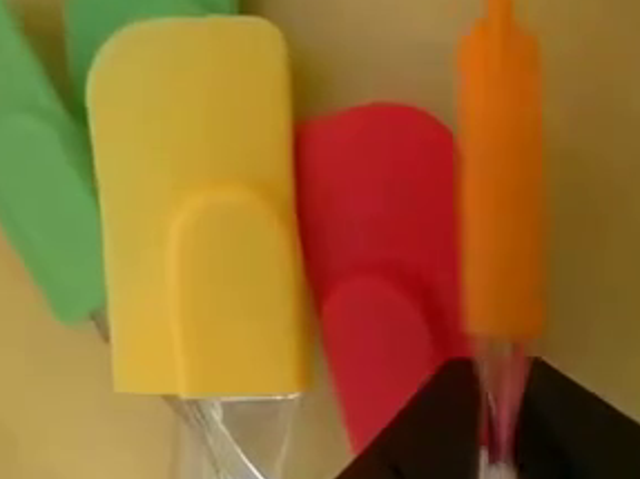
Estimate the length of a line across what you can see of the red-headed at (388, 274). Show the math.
Real size ≈ 2.3 cm
Endpoints: (312, 280), (458, 270)
Apparent size = √((458 - 312)² + (280 - 270)²) = 146 px
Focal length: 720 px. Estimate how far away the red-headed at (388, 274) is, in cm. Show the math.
Distance = focal length · real size / apparent size = 720 · 2.3 / 146 = 11.3 cm
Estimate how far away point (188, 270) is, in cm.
11.2
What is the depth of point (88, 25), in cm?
11.8
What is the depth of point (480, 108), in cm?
10.7
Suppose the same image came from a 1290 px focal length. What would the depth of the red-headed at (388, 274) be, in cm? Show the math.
Distance = focal length · real size / apparent size = 1290 · 2.3 / 146 = 20.3 cm
